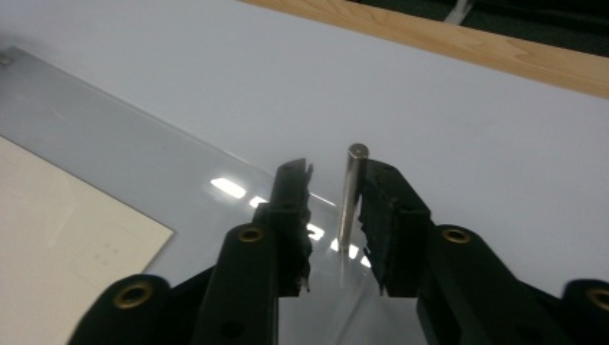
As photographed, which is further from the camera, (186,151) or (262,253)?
(186,151)

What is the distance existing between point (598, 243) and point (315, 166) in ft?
0.447

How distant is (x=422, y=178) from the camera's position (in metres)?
0.166

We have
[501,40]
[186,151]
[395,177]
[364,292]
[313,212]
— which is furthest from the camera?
[501,40]

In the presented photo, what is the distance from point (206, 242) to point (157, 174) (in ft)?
0.181

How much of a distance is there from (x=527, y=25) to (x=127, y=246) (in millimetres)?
1762

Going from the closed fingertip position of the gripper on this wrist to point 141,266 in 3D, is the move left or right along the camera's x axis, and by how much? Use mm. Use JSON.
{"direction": "left", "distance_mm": 85}

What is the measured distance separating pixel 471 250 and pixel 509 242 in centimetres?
10.0

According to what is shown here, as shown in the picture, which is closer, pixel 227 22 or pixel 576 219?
pixel 576 219

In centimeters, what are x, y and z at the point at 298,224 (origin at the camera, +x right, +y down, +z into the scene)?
(-0.1, 1.3, 7.6)

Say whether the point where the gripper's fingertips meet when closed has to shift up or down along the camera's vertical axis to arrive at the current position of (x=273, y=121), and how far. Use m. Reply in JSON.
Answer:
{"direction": "up", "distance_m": 0.039}

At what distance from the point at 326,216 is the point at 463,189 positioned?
0.238 feet

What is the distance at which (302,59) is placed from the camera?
0.769 ft

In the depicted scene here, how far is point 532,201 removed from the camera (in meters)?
0.155

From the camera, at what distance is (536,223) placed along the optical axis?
5.81 inches

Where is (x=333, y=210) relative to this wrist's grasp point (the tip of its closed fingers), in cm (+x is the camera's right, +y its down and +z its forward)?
(0.6, 1.3, 4.5)

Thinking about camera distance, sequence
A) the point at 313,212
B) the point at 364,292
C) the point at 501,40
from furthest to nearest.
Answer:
the point at 501,40 → the point at 313,212 → the point at 364,292

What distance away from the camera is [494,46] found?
0.262m

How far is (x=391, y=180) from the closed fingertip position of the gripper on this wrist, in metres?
0.030

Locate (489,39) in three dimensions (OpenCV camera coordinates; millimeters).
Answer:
(160, -115, 269)

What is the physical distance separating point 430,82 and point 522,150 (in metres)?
0.072

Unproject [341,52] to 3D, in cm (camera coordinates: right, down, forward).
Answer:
(2.8, -9.1, 23.7)

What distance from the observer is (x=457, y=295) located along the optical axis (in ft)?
0.178

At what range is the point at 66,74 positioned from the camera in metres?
0.241

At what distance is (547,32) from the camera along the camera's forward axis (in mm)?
1325

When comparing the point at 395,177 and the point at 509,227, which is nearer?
the point at 395,177

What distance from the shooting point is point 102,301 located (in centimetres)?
5.6
